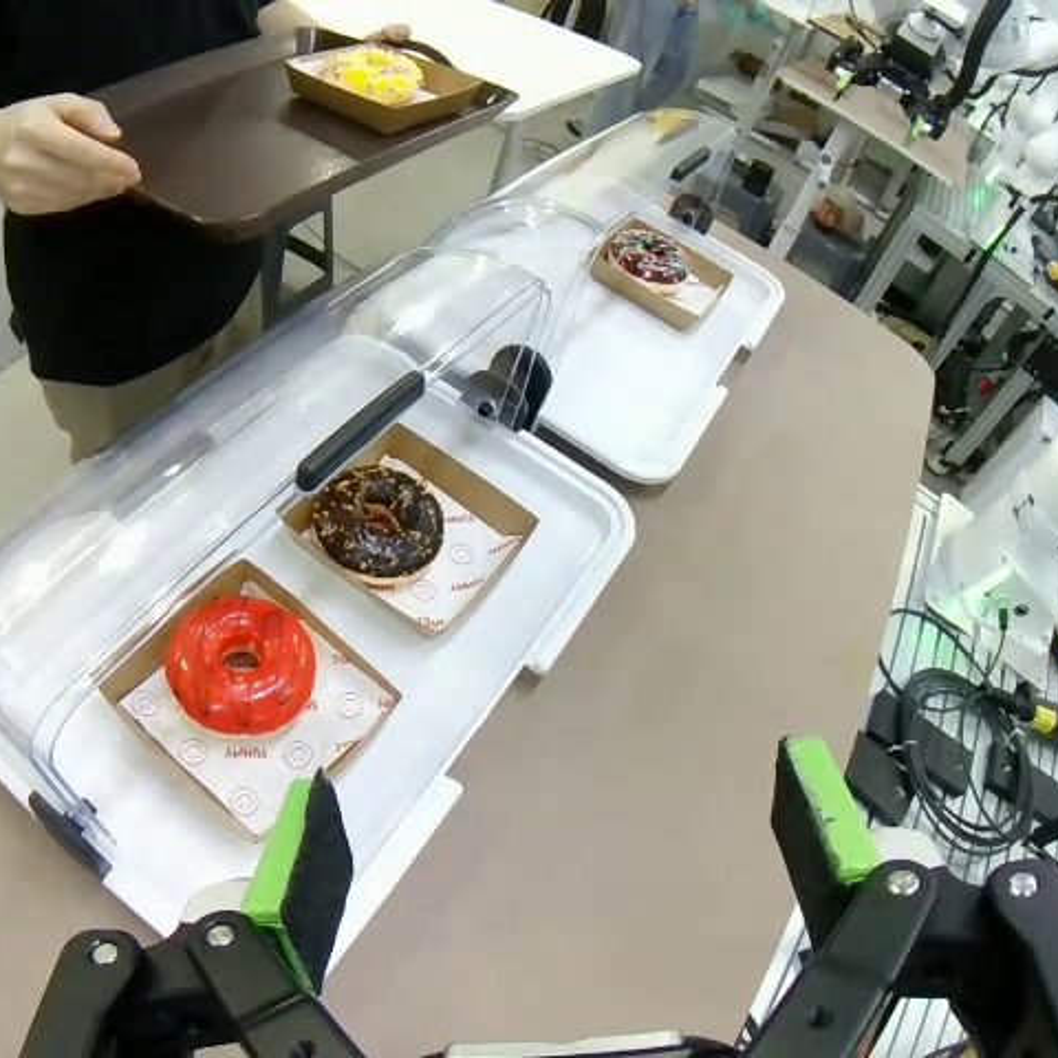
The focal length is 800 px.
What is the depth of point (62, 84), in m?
0.500
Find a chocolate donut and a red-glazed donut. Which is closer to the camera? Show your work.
Chocolate donut: pixel (378, 519), depth ≈ 59.1 cm
Red-glazed donut: pixel (239, 662), depth ≈ 48.9 cm
Depths: 48.9 < 59.1
Closer: red-glazed donut
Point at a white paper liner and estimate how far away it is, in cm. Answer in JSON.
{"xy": [245, 770], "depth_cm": 45.9}
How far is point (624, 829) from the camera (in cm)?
54.9
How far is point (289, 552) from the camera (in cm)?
56.9
